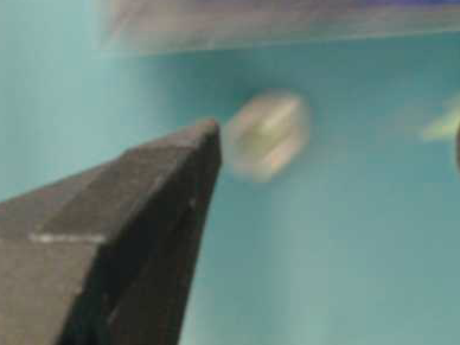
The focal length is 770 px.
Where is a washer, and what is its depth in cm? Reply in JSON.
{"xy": [266, 133], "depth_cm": 24.9}
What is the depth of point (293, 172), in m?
0.250
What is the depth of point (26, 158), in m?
0.244
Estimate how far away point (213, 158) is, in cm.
15.5
